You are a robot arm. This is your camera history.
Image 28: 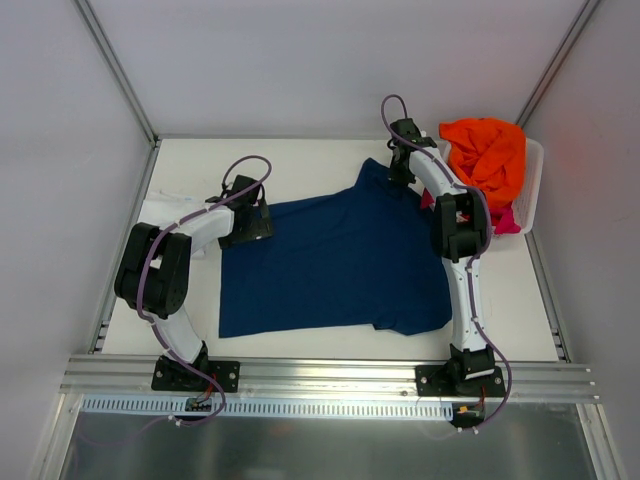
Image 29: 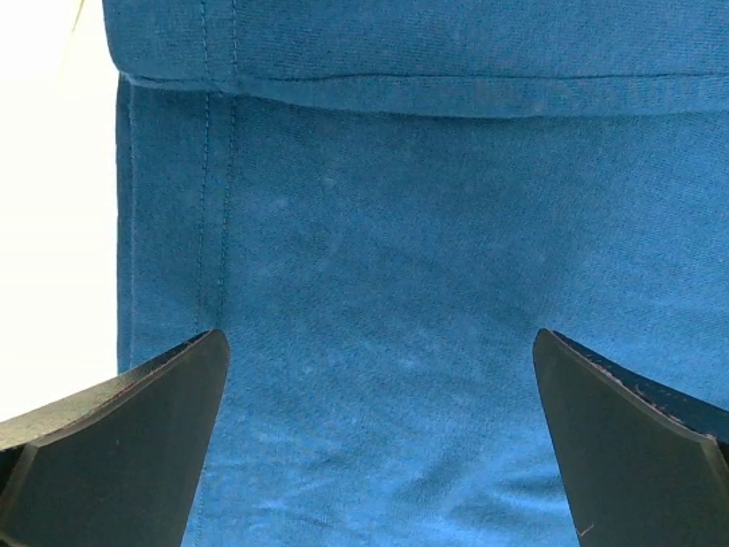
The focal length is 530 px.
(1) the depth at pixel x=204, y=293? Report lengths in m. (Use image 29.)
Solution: Around 0.155m.
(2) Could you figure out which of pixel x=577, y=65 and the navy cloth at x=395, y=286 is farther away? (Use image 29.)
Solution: That's the navy cloth at x=395, y=286.
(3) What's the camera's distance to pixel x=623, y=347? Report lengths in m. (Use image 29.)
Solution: Close to 0.161m.
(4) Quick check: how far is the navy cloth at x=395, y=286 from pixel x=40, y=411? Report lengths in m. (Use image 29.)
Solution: About 0.093m, straight-line.
